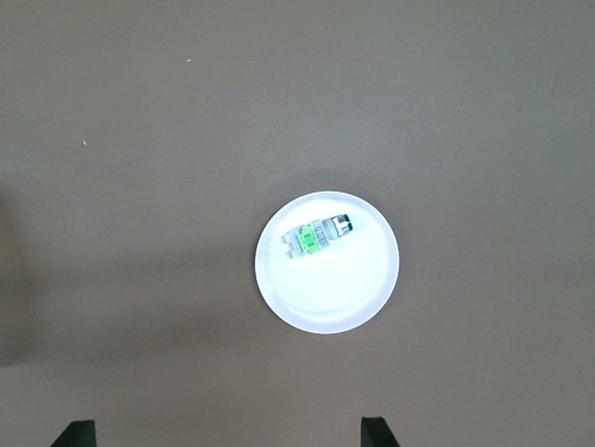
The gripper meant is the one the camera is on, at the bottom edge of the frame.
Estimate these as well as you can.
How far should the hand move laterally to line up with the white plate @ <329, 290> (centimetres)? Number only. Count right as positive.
+10.9
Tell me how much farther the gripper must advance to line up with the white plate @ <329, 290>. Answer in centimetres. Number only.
43.2
